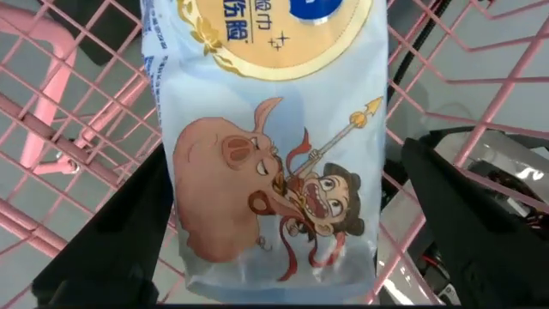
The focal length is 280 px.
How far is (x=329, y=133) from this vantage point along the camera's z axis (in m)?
0.083

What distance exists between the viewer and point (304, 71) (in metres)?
0.080

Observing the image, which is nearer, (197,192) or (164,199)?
(197,192)

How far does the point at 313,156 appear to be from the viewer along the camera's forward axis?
0.277ft

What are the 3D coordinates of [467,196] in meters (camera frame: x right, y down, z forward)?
(0.061, 0.012, 0.089)

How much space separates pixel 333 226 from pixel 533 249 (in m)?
0.051

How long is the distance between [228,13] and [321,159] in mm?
49

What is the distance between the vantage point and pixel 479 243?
0.081m

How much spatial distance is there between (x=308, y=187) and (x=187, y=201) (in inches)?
1.44

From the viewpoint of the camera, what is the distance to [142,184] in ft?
0.315

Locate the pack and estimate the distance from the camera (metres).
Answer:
(274, 120), 0.083 metres

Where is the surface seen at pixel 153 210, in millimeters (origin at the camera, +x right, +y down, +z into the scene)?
(-41, 18, 98)

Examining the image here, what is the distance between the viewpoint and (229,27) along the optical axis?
79 millimetres

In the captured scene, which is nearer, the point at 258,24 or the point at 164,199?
the point at 258,24

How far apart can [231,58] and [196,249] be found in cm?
5.8

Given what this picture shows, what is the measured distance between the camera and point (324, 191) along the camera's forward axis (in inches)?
3.39

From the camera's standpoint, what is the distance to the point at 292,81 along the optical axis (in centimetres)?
8.1
